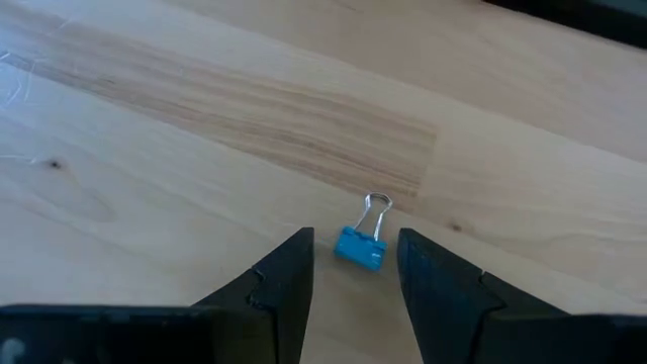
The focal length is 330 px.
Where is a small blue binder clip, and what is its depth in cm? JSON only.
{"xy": [360, 247], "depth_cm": 10.2}
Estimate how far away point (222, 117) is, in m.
0.115
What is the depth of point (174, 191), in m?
0.111
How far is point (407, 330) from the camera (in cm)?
10.0
